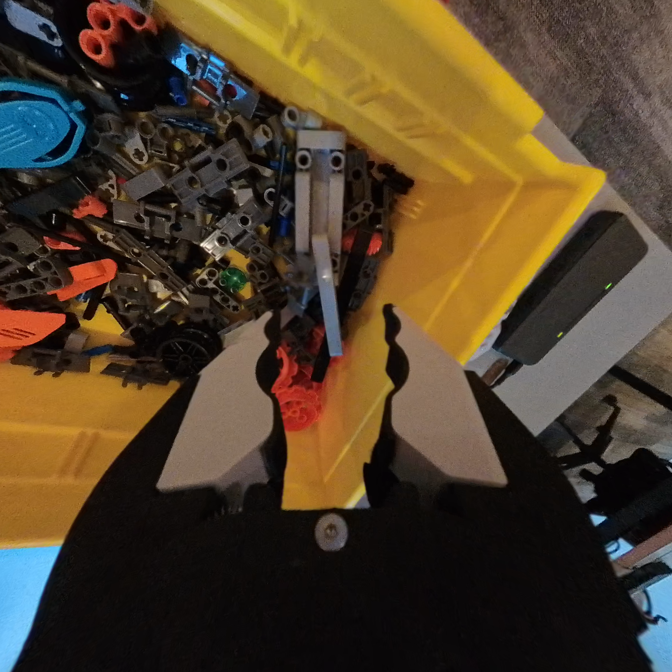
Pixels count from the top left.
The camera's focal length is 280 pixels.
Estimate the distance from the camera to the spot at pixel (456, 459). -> 2.6 in.
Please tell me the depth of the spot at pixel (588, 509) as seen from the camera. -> 64.5 in.
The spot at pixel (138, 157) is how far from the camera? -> 5.2 in.
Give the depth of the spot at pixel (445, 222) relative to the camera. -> 5.5 in.
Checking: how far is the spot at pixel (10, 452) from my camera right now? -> 5.3 in.
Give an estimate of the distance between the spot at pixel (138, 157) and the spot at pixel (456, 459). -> 7.0 in.
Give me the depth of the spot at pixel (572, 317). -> 9.7 in.
